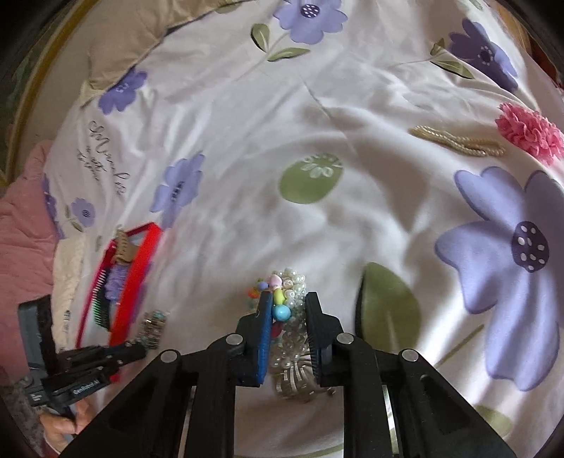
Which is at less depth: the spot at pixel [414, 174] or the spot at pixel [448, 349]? spot at pixel [448, 349]
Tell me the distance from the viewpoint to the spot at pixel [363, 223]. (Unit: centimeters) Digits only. 16.1
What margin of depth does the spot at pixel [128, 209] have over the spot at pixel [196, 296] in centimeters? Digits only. 23.5
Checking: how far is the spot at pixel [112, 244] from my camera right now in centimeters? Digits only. 41.3
